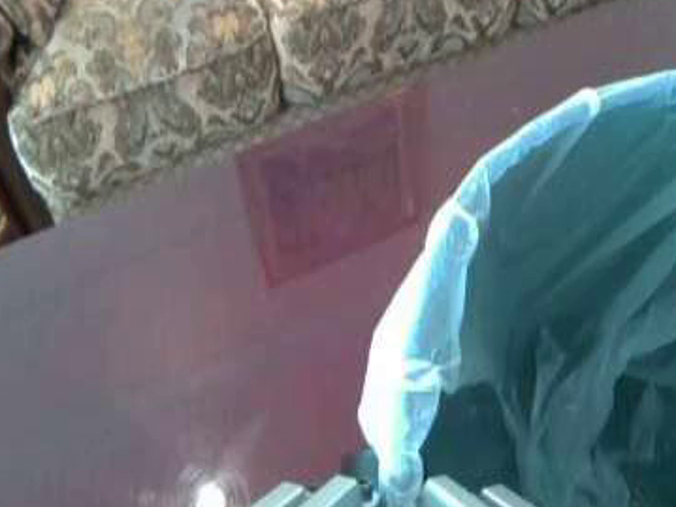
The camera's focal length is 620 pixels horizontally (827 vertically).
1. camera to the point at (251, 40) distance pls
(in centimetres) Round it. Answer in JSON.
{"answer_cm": 124}
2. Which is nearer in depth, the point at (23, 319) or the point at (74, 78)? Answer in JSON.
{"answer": "point at (23, 319)"}
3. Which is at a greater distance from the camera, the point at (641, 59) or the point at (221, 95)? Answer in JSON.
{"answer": "point at (221, 95)"}
